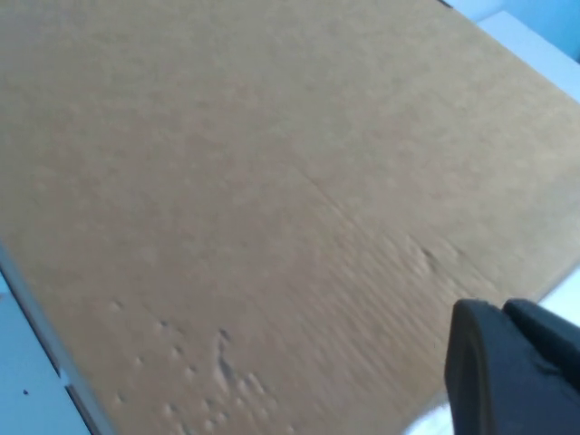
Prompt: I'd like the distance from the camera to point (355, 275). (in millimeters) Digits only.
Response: 220

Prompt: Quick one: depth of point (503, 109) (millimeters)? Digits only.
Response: 289

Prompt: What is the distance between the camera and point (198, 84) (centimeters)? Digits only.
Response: 27

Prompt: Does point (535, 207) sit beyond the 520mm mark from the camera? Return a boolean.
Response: false

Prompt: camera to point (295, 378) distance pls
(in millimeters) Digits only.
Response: 192

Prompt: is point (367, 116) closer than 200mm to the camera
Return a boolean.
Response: false

